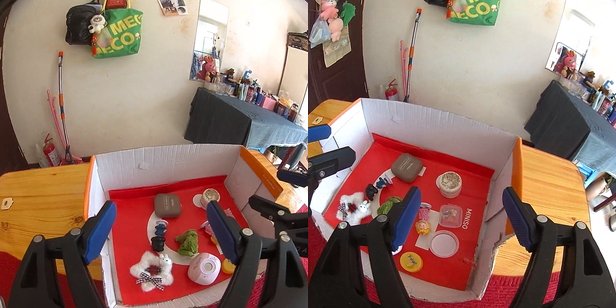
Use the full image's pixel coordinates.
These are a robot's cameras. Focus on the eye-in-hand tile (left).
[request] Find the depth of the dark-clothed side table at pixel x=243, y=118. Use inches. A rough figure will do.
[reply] The camera is 27 inches from the dark-clothed side table at pixel x=243, y=118.
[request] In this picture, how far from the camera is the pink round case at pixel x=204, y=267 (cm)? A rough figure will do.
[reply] It's roughly 15 centimeters from the lens.
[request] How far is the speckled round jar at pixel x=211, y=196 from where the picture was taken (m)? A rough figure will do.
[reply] 0.24 meters, roughly.
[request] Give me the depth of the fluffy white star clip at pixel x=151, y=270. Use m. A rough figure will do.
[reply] The depth is 0.15 meters.
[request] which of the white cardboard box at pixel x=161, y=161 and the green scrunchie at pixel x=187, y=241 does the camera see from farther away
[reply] The white cardboard box is deeper.
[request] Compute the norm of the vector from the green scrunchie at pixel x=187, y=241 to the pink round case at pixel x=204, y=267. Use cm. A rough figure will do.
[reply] Straight line: 5 centimeters.
